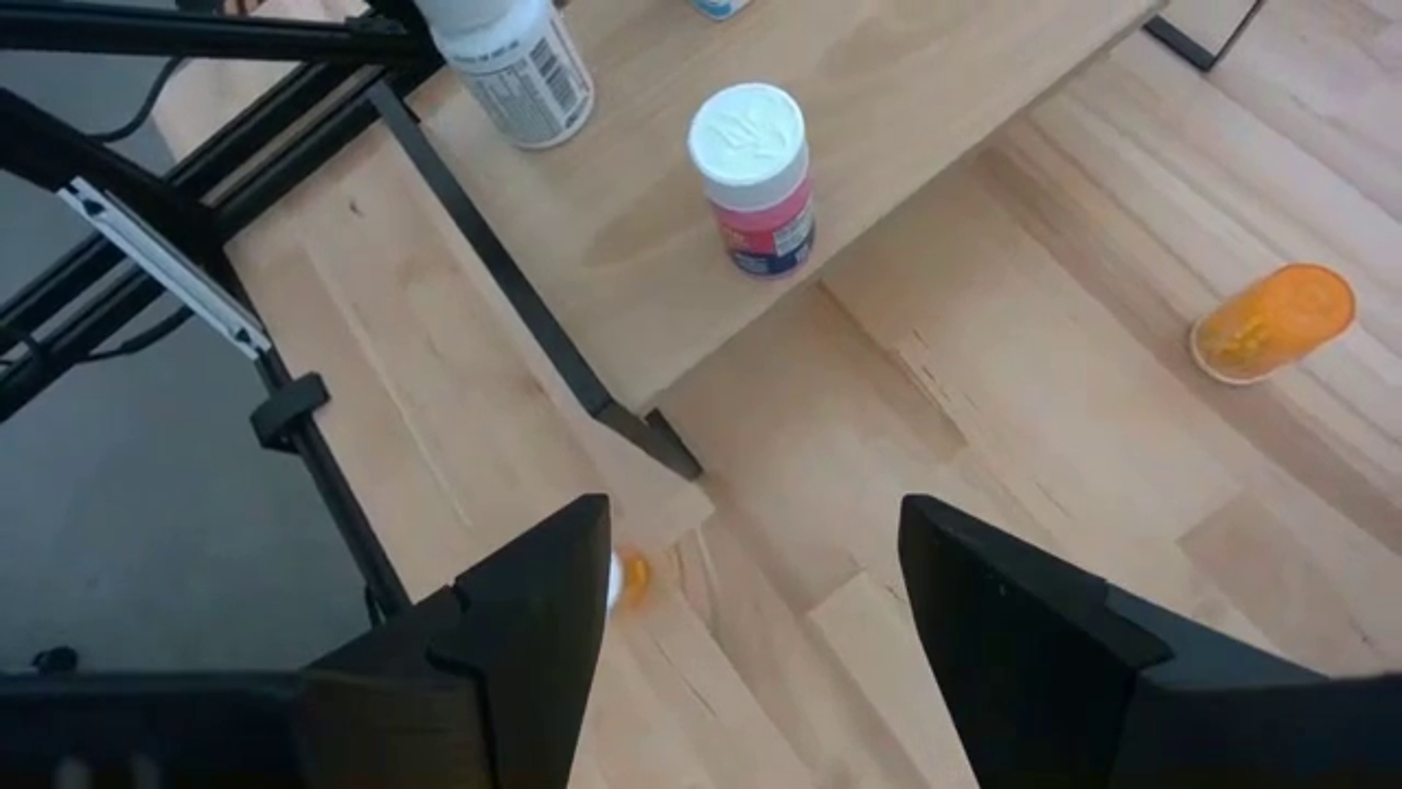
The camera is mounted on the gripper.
distance from the white bottle at pixel (504, 42) to the orange bottle at pixel (1293, 310) is roughly 36.9 cm
The picture puts the white bottle at pixel (504, 42) at a depth of 27.6 cm.
To grasp the orange bottle at pixel (1293, 310), the gripper must open about 4.0 cm.
